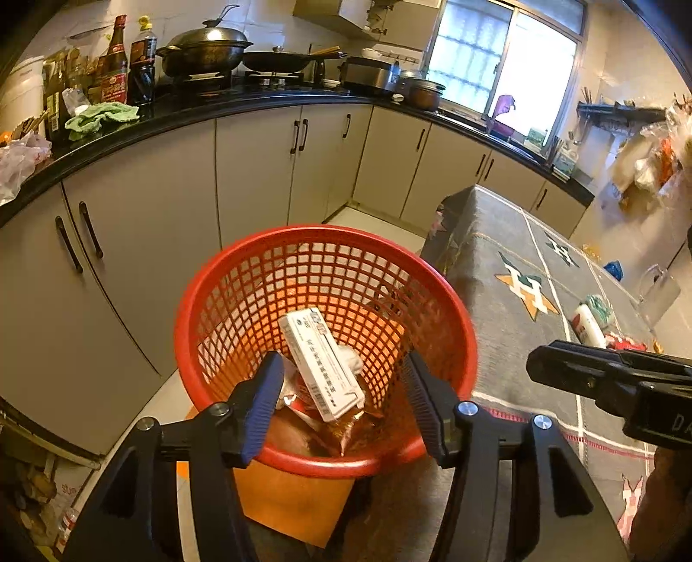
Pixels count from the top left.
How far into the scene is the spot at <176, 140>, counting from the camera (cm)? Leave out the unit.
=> 41.9
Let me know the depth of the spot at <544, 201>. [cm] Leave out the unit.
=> 115.4
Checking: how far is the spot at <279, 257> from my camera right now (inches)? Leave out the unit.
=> 9.4
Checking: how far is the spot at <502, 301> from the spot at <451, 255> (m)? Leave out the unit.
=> 0.154
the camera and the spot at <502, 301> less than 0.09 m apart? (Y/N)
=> N
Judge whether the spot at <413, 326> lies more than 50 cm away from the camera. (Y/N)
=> N
